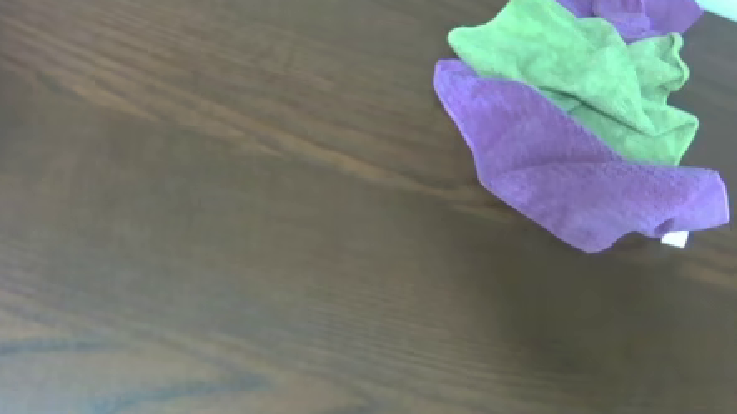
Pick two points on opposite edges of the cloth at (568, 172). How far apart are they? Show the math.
True span ≈ 8.7 cm
Edge pixels: (544, 225), (587, 131)
Span in the image = √((587 - 544)² + (225 - 131)²) = 103 px
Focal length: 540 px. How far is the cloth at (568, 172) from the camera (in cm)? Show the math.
Depth = focal length · true span / span in the image = 540 · 8.7 / 103 = 45.6 cm
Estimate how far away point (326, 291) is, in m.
0.42
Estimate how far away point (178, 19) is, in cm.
47.0
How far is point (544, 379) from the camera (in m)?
0.44
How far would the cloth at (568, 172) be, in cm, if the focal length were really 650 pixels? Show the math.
Depth = focal length · true span / span in the image = 650 · 8.7 / 103 = 54.9 cm
